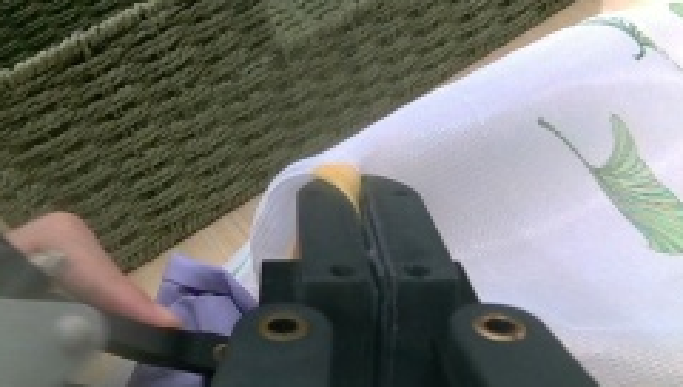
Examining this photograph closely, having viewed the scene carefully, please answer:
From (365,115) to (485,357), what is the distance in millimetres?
288

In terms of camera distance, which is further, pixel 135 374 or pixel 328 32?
pixel 328 32

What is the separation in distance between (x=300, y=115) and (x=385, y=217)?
233mm

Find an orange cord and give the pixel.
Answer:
[337,180]

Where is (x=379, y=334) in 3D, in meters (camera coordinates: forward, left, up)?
(0.082, -0.005, -0.019)

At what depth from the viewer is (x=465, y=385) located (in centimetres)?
6.8

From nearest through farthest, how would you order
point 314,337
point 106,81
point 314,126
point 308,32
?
point 314,337, point 106,81, point 308,32, point 314,126

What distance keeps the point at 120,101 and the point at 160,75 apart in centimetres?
2.1

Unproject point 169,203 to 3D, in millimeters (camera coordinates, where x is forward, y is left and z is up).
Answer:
(306, 87, -5)

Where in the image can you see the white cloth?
(607, 277)

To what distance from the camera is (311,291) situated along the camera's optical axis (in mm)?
79

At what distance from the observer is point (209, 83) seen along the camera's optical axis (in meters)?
0.29

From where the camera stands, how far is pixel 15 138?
248 millimetres

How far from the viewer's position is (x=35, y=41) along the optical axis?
1.538 feet

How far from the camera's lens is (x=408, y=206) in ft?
0.34

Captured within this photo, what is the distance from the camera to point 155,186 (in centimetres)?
29.7

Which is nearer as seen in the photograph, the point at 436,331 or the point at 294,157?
the point at 436,331

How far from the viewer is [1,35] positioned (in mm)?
449
